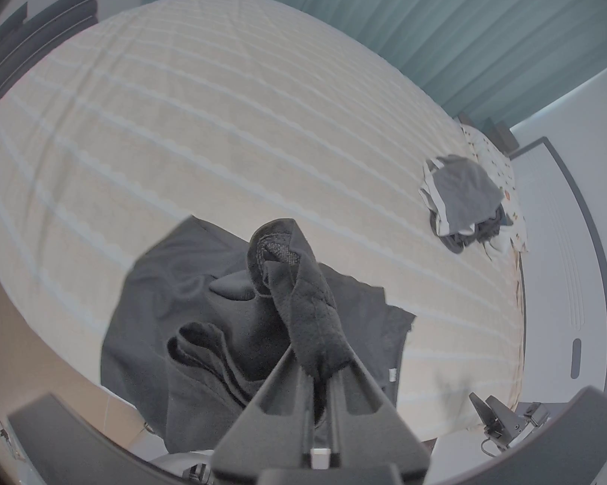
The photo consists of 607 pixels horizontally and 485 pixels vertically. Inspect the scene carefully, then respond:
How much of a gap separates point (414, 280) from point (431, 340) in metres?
0.123

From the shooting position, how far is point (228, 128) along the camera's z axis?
0.872 feet

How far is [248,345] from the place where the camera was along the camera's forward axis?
0.588 ft

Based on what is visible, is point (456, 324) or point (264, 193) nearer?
point (264, 193)

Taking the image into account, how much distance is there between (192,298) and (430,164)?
1.980 feet

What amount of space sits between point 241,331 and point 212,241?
10.3 centimetres

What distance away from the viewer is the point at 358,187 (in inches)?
12.91

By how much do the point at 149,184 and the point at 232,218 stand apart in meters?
0.117

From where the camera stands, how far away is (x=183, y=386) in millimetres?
148

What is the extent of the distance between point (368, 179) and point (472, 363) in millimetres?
511

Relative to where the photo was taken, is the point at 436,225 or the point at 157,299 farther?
the point at 436,225

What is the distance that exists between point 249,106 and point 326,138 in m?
0.150

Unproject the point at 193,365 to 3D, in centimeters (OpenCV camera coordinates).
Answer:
(-11.0, 12.1, 15.9)

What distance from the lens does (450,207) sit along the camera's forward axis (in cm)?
37.0

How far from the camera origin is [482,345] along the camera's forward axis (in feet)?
1.168

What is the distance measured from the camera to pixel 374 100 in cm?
47.2

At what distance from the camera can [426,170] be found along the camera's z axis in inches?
17.55

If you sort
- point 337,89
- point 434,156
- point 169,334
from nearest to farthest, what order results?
point 169,334 < point 337,89 < point 434,156

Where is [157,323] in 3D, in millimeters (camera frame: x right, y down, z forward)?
(-148, 80, 162)

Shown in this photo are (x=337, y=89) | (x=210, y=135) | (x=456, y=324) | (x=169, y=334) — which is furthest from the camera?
(x=337, y=89)

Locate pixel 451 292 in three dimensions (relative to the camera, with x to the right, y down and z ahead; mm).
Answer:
(324, 113, 352)

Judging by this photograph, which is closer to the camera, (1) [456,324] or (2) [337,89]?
(1) [456,324]

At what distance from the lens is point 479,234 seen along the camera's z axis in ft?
1.523
